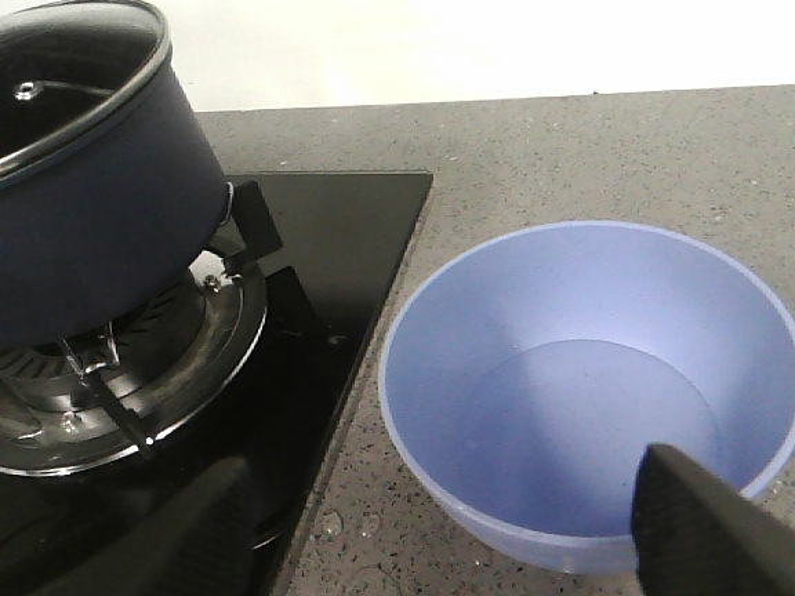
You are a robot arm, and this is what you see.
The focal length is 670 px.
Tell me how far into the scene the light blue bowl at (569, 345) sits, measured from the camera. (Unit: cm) 31.9 centimeters
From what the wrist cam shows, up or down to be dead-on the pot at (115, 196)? Up
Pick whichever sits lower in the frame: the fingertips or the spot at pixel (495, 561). The spot at pixel (495, 561)
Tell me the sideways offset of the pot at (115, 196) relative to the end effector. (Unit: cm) Left 13.0 centimeters
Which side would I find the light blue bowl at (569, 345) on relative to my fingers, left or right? Right
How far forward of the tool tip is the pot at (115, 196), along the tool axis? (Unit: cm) 17.4 centimeters
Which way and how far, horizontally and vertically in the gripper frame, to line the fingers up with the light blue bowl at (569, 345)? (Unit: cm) Right 6.0 centimeters; down 5.4 centimeters
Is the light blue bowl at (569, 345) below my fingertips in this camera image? No
